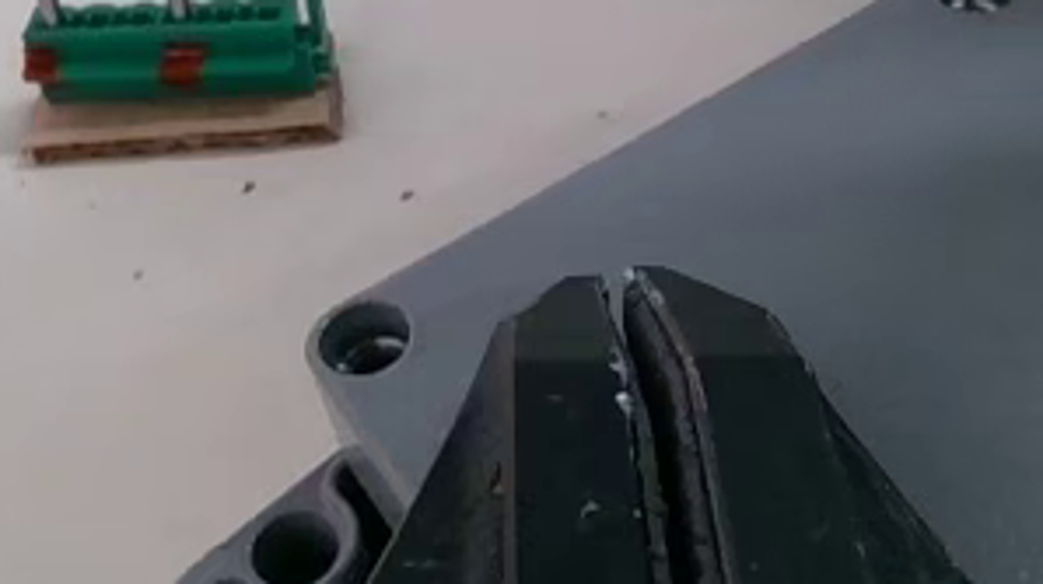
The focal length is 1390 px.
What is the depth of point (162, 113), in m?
0.223
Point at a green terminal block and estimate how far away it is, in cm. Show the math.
Pixel: (183, 50)
Edges: (24, 37), (325, 25)
Span in pixels = √((325 - 24)² + (37 - 25)²) = 301 px
Actual span ≈ 4.7 cm
Distance = focal length · actual span / span in pixels = 1390 · 4.7 / 301 = 21.7 cm
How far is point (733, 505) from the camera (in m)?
0.068
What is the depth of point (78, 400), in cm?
18.7
